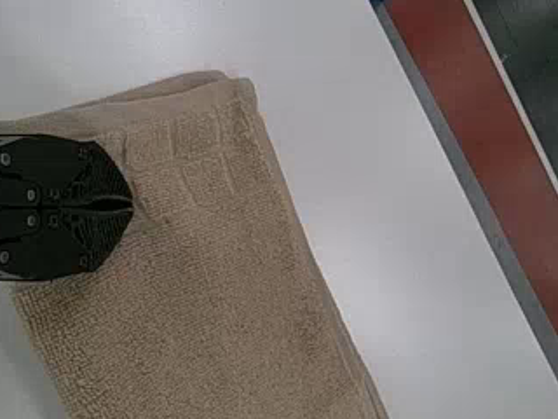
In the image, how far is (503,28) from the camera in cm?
247.1

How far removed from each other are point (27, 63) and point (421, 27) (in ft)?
6.623

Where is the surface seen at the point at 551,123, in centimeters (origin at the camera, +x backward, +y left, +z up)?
(-266.1, -181.0, 57.7)

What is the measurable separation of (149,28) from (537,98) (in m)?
2.945

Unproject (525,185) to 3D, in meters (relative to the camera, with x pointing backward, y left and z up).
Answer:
(-2.281, -1.408, 0.136)

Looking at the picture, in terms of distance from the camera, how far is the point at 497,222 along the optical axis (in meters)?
2.029

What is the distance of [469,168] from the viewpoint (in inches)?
77.13

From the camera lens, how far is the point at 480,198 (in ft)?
6.461

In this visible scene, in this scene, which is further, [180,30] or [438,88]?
[438,88]

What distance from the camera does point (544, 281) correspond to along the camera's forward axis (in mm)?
2226

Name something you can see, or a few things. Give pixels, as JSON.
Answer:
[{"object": "towel", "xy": [199, 288]}]

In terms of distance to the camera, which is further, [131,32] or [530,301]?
[530,301]

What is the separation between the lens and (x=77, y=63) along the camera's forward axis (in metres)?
0.300

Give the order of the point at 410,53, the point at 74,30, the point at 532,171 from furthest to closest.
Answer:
the point at 532,171 → the point at 410,53 → the point at 74,30

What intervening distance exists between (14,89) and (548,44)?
3514 mm

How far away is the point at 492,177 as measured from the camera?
2.073 meters

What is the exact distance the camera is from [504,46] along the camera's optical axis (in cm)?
243.7

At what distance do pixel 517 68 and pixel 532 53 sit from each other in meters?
0.312
